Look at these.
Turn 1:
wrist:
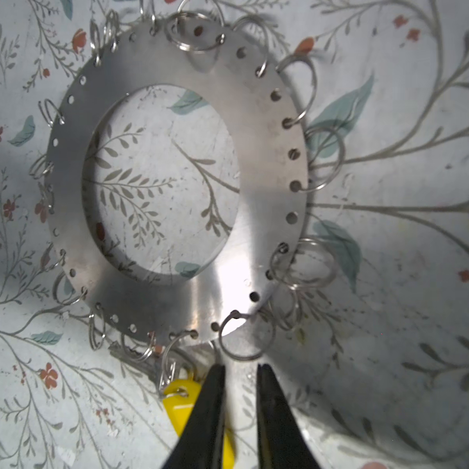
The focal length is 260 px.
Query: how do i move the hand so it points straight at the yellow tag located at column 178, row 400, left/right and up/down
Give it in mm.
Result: left by 26, down by 24
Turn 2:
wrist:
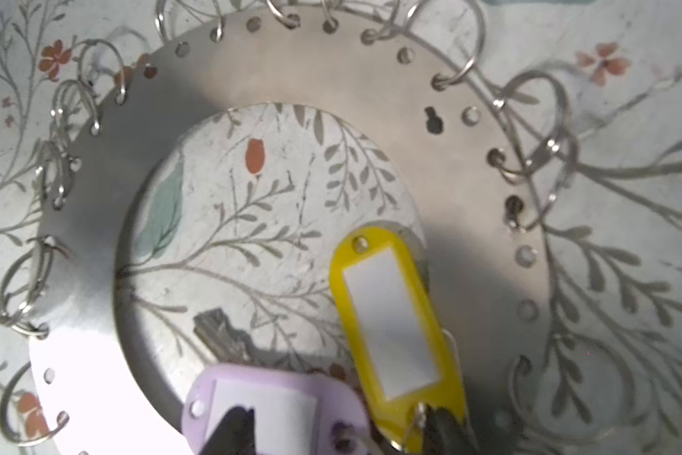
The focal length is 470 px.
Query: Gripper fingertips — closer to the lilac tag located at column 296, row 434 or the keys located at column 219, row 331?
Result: lilac tag
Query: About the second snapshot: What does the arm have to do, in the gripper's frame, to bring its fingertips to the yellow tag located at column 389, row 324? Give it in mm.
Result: right by 14, up by 6, forward by 22
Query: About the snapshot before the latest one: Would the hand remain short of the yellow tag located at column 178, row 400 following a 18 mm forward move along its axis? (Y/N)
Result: N
